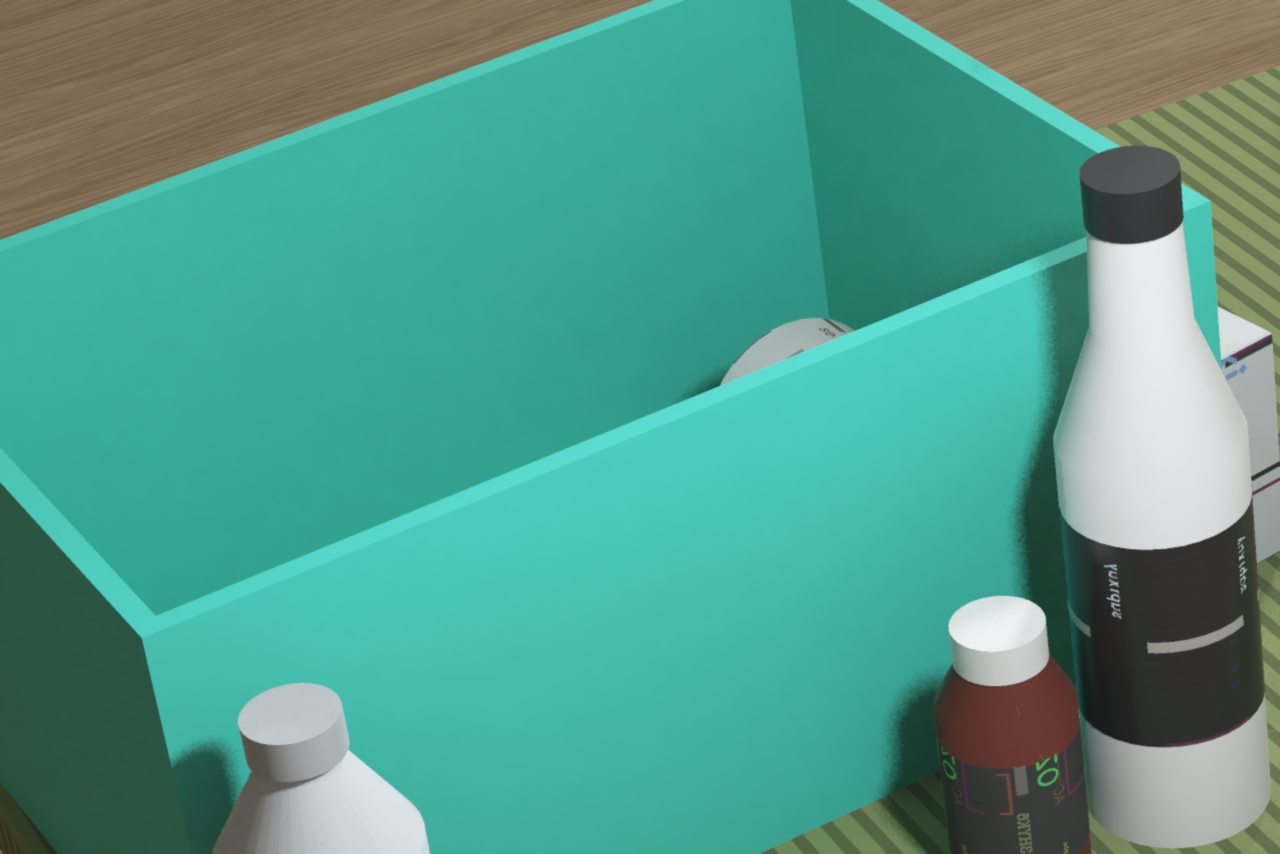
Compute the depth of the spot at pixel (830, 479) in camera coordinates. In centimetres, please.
Approx. 133 centimetres.
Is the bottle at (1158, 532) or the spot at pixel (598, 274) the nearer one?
The bottle at (1158, 532).
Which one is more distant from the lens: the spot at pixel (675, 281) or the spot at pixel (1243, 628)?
The spot at pixel (675, 281).
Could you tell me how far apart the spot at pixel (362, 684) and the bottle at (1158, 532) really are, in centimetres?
Approx. 25 centimetres.
